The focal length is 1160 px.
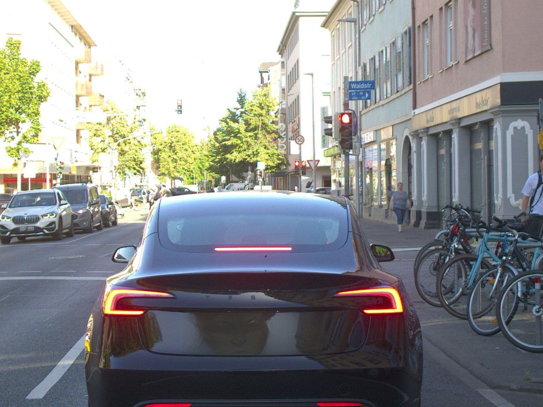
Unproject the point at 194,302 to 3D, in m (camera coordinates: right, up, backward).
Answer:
(-0.38, -0.48, -5.67)

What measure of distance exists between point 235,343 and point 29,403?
2.83 meters

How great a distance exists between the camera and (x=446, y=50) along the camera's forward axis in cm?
3592

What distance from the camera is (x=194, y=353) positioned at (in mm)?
5666

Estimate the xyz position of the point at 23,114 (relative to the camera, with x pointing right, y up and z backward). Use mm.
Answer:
(-9425, 3367, -43972)

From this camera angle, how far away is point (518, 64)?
27.3 meters

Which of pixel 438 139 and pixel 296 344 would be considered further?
pixel 438 139

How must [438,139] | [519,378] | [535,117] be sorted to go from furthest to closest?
[438,139]
[535,117]
[519,378]

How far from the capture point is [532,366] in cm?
959

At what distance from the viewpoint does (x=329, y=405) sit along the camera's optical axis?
5.67 m

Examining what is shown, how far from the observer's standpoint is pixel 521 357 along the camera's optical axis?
395 inches

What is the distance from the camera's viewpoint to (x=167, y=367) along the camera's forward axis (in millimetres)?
5697

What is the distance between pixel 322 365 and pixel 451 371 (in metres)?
4.02

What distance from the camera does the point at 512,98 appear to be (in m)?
27.3

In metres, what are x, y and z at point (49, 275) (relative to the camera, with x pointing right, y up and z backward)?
(-3.74, -1.20, -19.51)

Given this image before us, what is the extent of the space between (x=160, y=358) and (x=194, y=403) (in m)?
0.28

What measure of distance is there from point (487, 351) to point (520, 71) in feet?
58.5

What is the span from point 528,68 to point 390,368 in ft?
73.9

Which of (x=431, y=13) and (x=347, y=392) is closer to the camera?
(x=347, y=392)

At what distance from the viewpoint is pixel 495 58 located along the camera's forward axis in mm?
29188

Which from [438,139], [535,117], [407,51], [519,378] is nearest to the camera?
[519,378]

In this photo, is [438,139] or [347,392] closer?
[347,392]

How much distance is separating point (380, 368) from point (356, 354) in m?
0.14
